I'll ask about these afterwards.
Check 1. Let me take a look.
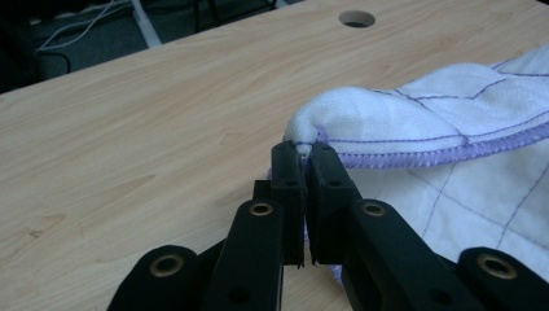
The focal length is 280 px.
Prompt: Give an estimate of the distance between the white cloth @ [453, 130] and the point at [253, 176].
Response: 6.3 inches

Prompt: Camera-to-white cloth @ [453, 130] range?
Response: 3.9 inches

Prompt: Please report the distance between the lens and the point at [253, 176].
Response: 9.2 inches

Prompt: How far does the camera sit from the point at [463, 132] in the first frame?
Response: 3.9 inches

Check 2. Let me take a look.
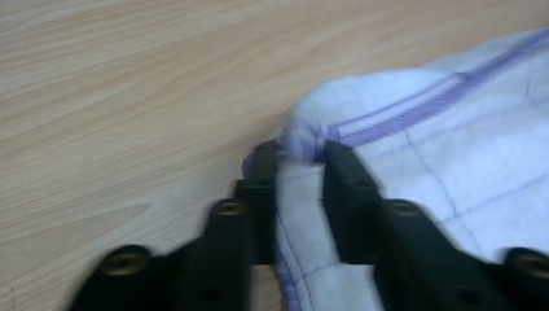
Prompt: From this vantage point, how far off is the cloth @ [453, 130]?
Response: 6.6 inches

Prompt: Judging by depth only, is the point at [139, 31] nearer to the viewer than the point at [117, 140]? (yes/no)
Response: no

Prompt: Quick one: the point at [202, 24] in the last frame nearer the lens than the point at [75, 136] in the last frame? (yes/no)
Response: no

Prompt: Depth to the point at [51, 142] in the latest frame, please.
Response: 6.1 inches

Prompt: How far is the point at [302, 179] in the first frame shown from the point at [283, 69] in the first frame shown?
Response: 10.0 inches

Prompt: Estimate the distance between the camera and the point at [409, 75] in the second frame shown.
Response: 6.9 inches

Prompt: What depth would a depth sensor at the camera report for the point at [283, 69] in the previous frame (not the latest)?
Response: 12.7 inches

